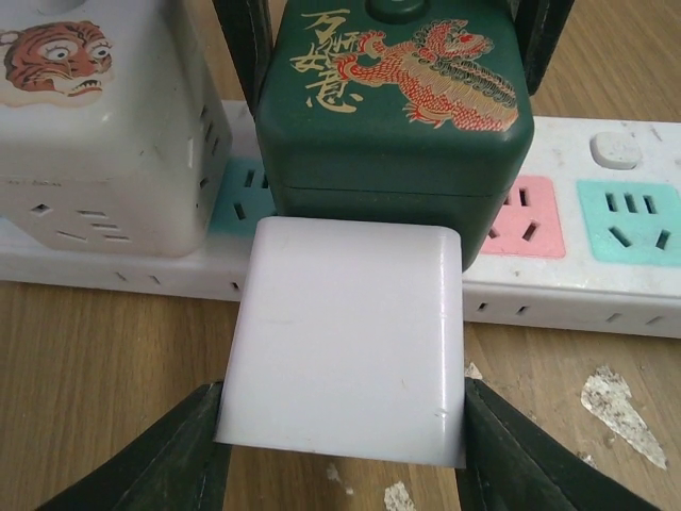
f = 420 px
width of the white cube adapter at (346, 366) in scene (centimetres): 4.7
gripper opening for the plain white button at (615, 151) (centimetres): 1.6
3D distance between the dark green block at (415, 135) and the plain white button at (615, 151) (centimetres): 11.2
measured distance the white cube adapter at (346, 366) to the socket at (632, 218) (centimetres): 11.7
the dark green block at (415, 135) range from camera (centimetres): 7.8
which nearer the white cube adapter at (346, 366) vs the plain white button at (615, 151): white cube adapter
